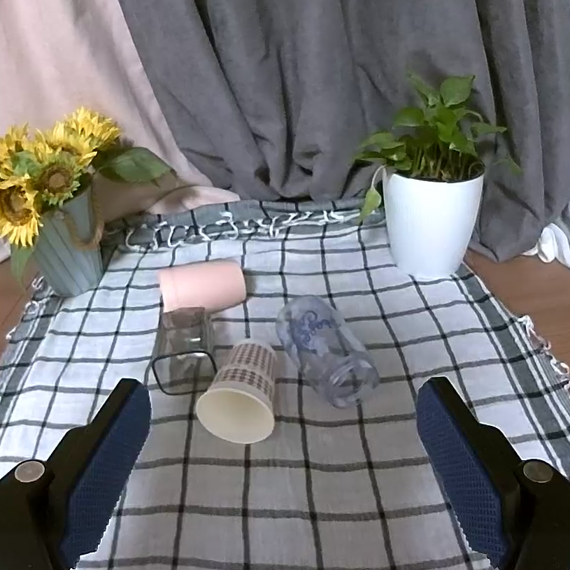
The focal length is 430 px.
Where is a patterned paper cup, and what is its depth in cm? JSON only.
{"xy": [235, 409], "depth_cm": 37.7}
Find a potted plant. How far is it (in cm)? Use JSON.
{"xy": [429, 157], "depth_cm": 53.5}
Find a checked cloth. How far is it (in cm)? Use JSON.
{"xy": [317, 536], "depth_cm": 30.6}
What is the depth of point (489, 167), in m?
0.577
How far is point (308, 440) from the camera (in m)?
0.390
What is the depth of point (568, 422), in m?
0.348
